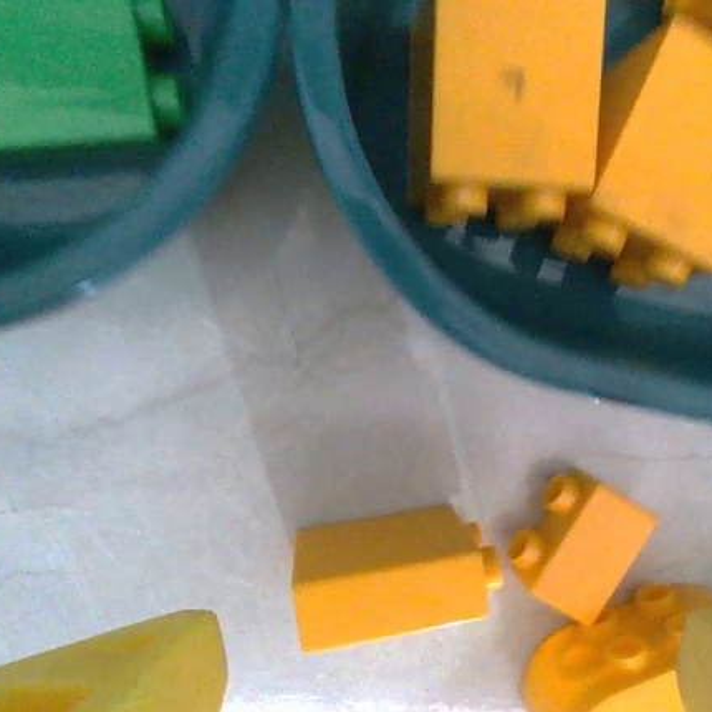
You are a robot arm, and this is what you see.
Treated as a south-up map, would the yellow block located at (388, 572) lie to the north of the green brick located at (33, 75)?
yes
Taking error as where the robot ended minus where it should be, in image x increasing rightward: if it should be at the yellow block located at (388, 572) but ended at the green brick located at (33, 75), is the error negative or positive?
negative
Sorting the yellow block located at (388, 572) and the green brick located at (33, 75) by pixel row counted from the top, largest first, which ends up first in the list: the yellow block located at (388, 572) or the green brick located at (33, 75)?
the yellow block
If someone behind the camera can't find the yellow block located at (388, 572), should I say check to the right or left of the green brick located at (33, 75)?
right
